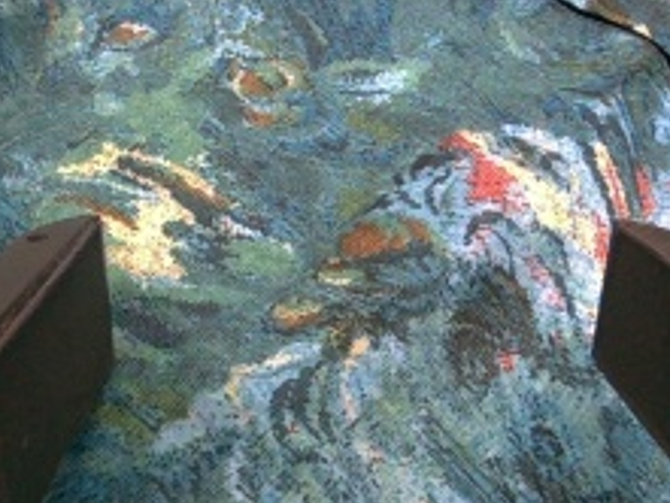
How far does point (4,49) lie from the point of view of this shot? No need to be exact.
Approx. 119 mm.
How far apart are the fabric @ (338,80) and point (359,40) in real space, point to point? No need to be exact.
Approx. 14 mm.
Depth order question: does point (122,43) come after point (450,22) going away from the camera?
No.
